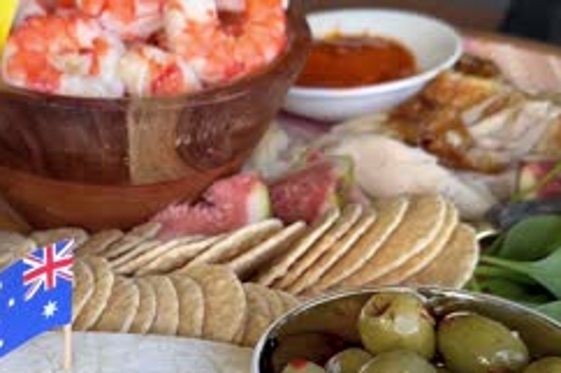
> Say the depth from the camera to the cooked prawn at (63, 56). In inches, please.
Looking through the camera, the cooked prawn at (63, 56) is about 27.9 in away.
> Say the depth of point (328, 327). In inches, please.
Looking through the camera, point (328, 327) is about 25.4 in away.
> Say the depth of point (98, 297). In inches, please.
Looking through the camera, point (98, 297) is about 26.7 in away.
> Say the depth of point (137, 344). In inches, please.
Looking through the camera, point (137, 344) is about 25.8 in away.
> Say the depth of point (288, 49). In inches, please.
Looking through the camera, point (288, 49) is about 29.4 in away.
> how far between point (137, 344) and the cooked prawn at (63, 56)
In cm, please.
The actual distance between point (137, 344) and the cooked prawn at (63, 56) is close to 11.5 cm.
